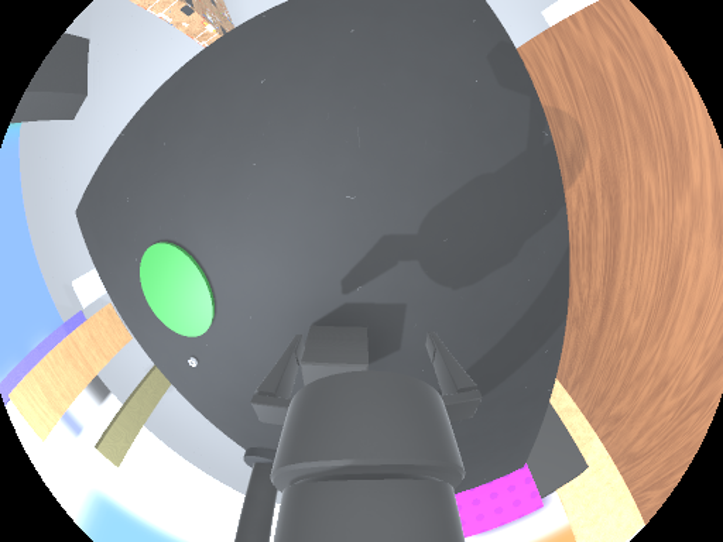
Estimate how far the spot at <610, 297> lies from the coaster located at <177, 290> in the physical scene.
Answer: About 0.735 m.
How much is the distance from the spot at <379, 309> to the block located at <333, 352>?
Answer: About 0.050 m.
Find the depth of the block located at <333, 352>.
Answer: About 0.160 m.
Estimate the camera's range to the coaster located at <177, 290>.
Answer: About 0.175 m.
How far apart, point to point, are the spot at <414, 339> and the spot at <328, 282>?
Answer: About 0.090 m.
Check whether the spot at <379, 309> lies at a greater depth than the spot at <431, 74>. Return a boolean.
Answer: True
